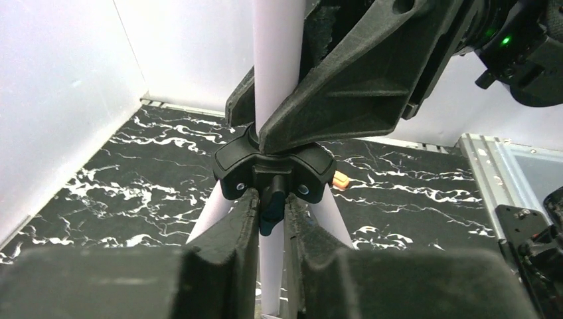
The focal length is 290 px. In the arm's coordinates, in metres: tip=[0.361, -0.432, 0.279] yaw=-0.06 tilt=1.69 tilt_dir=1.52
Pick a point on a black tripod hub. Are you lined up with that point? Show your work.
Black tripod hub: pixel (296, 171)
Where the gripper would land, going straight down: (271, 196)
Gap right in the image ≈ 0.011 m
Gap up in the image ≈ 0.000 m
Image right, in the arm's axes = (cos(yaw), sin(yaw)) = (cos(-0.06), sin(-0.06)) = (0.998, -0.060)
Image up, in the arm's axes = (-sin(yaw), cos(yaw)) = (0.060, 0.998)
Move = gap right × image right + gap up × image up = 0.011 × (0.998, -0.060) + 0.000 × (0.060, 0.998) = (0.011, -0.001) m
Target = tip + move = (0.361, -0.432) + (0.011, -0.001) = (0.372, -0.433) m
Length of the move = √(0.011² + (-0.001)²) = 0.011 m
Lined up (within 0.02 m)? 0.011 < 0.02, so yes
